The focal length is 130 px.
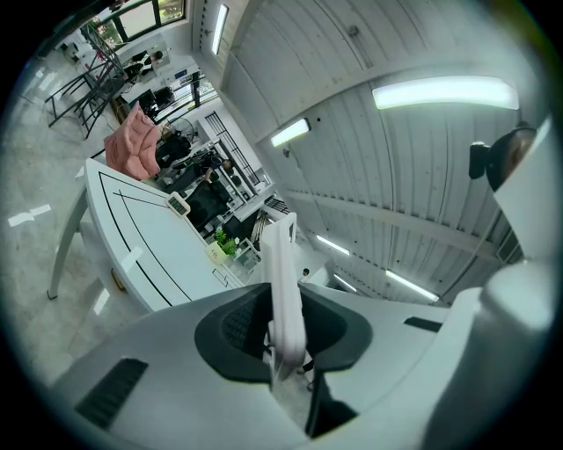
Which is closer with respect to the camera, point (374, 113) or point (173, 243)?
point (173, 243)

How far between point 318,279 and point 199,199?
4.733 metres

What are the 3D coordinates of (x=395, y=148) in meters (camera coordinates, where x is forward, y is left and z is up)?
(1.210, -1.436, 0.907)

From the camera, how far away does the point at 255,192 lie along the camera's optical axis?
12.884 ft

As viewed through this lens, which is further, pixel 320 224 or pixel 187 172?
pixel 320 224

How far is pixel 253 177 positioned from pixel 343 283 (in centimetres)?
544.7

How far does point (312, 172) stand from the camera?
289.8 cm

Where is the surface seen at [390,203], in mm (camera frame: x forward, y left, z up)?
(1792, -1804, 302)

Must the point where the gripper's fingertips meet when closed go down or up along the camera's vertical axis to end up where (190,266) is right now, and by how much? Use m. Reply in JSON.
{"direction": "down", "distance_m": 0.118}

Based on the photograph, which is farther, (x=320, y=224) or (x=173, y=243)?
(x=320, y=224)

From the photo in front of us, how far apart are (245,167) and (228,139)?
3.896ft

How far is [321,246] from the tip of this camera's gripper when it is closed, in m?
5.007

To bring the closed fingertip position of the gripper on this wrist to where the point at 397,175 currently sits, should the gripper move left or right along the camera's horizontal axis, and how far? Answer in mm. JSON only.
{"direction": "right", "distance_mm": 1609}

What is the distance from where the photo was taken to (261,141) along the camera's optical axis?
11.514 feet

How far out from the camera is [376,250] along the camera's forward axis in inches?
109.91

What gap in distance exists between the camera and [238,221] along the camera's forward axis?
305.9cm

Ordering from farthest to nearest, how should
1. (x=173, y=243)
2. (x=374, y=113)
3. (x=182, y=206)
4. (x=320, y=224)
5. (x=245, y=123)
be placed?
(x=320, y=224)
(x=245, y=123)
(x=374, y=113)
(x=182, y=206)
(x=173, y=243)

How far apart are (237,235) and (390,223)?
302.9cm

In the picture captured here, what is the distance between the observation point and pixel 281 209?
17.154 ft

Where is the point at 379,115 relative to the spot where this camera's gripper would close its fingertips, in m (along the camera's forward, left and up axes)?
(0.968, -1.161, 1.300)

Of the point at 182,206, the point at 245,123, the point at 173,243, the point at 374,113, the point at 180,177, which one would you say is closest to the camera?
the point at 173,243

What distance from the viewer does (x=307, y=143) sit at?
2361 millimetres

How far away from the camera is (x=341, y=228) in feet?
11.453

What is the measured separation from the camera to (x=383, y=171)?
1.566 meters

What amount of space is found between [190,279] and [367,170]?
239.2 centimetres

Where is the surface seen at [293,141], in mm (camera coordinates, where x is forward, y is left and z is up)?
(2617, -302, 1737)

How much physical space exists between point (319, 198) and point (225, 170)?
2493 mm
